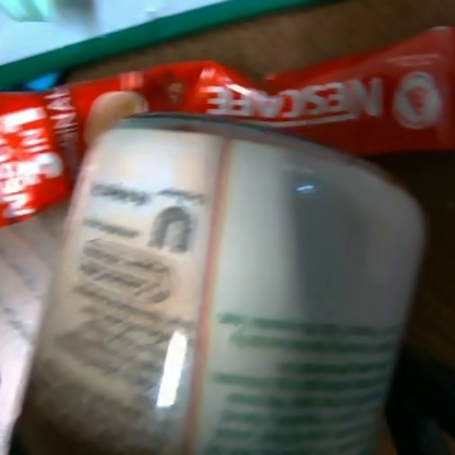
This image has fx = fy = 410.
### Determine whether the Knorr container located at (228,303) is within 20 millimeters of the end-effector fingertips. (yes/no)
no

